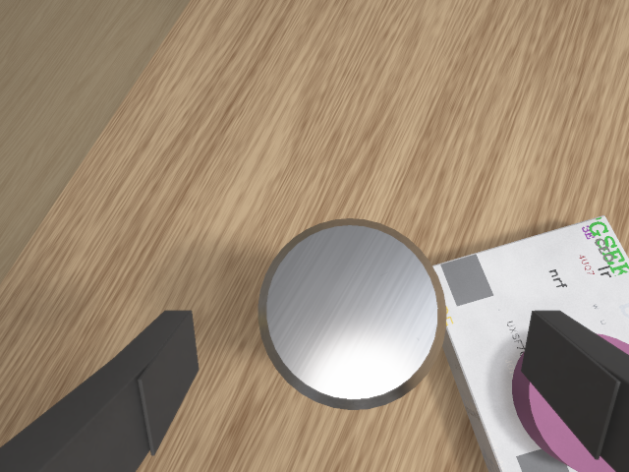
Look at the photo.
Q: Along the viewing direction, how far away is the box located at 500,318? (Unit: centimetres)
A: approx. 20.5 cm
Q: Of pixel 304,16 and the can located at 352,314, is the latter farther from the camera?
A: no
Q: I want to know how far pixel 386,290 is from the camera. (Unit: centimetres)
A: approx. 12.0 cm
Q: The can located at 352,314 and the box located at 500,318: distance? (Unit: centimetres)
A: approx. 13.1 cm
